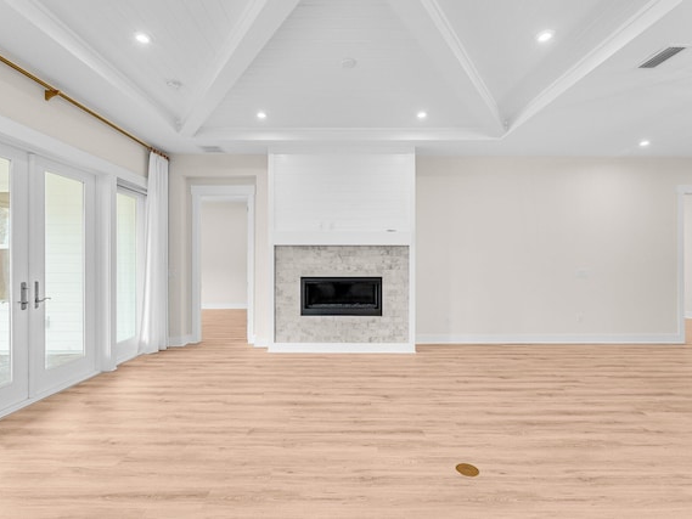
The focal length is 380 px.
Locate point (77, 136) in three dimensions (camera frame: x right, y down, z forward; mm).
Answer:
(-2644, -1207, 3705)

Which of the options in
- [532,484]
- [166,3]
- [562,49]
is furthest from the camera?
[562,49]

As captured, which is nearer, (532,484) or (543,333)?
(532,484)

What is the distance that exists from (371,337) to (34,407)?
11.7ft

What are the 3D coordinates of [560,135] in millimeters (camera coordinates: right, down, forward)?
(2639, -1532, 4727)

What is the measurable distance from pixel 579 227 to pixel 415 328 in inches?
114

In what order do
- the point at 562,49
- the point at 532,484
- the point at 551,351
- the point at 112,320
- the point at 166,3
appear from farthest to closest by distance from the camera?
1. the point at 551,351
2. the point at 112,320
3. the point at 562,49
4. the point at 166,3
5. the point at 532,484

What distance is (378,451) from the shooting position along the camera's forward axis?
2413 mm

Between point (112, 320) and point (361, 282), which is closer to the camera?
point (112, 320)

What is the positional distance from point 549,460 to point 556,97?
3.14 metres

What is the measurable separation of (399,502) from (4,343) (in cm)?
326

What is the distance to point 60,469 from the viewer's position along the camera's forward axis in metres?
2.19

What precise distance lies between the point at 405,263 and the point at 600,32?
3101 millimetres

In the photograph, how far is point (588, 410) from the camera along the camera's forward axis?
10.2ft

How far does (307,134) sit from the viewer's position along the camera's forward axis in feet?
15.6

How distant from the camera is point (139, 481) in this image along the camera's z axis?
6.79ft

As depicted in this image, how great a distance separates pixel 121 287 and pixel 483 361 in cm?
457

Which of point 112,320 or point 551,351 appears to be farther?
point 551,351

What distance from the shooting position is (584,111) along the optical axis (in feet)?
13.2

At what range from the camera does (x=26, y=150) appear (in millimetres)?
3192

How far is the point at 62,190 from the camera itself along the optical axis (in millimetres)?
3682

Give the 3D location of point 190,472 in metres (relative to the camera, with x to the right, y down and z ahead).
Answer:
(-0.89, 1.22, 2.17)

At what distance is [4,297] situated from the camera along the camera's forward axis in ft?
9.93
